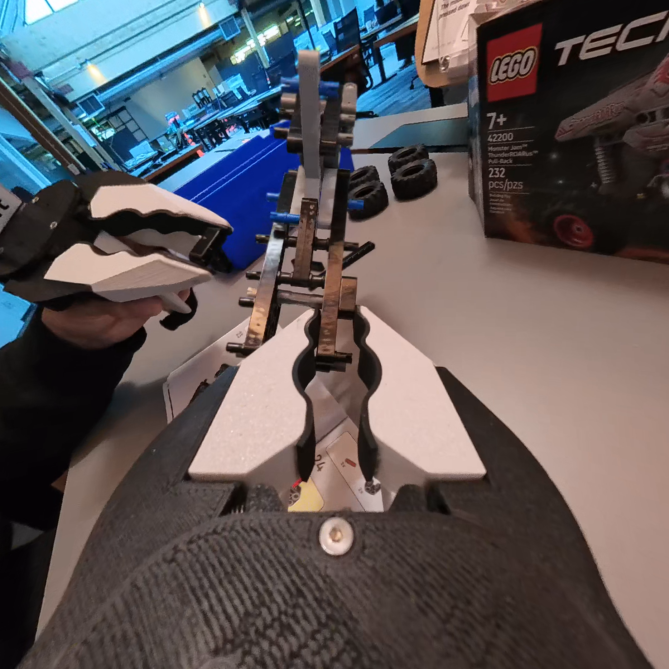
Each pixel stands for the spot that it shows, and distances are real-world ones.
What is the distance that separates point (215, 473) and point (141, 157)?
653.8cm

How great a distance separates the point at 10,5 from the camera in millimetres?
3900

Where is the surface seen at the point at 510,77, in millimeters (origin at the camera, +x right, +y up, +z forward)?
(104, 152, 170)

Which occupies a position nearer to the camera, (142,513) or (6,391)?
(142,513)

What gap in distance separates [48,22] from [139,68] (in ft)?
3.529

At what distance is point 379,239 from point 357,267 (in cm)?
5.0

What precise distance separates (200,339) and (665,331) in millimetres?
382

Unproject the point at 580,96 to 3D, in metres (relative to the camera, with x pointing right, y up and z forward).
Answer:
(0.132, 0.128, 0.153)

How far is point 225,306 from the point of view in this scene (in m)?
0.371

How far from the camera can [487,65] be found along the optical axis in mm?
174

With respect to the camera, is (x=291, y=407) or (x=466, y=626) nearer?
(x=466, y=626)

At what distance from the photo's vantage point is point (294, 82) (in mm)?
122

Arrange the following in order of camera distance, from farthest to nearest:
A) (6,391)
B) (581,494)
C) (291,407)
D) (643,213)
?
(6,391) → (643,213) → (581,494) → (291,407)

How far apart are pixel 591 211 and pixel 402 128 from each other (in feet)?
1.678

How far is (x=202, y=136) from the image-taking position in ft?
15.578

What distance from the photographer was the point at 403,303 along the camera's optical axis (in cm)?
24.5

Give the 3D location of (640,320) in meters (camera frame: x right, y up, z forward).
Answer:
(0.172, 0.008, 0.161)

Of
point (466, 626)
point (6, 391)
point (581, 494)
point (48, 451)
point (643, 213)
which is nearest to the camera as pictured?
point (466, 626)

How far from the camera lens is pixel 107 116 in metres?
4.864

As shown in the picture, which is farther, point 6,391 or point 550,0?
point 6,391

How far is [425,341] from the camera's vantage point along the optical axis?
210 millimetres

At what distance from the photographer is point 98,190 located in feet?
0.604

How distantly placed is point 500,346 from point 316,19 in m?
7.085
